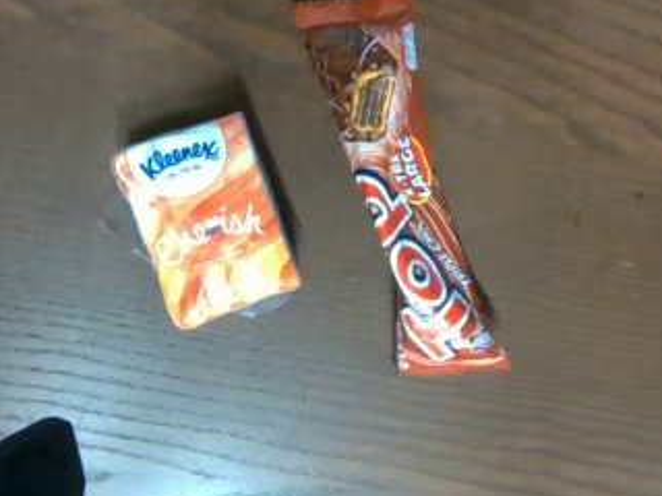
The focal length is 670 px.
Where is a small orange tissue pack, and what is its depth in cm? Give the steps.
Position in the image: (191, 178)
Edge pixels: (174, 132), (239, 311)
Span in the image = √((239 − 174)² + (311 − 132)²) = 190 px
Actual span ≈ 7.3 cm
Depth = focal length × actual span ÷ span in the image = 670 × 7.3 ÷ 190 = 25.7 cm
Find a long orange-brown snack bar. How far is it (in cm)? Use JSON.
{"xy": [356, 29], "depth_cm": 27.8}
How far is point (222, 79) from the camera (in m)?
0.287
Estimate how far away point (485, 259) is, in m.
0.326
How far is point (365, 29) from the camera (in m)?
0.277
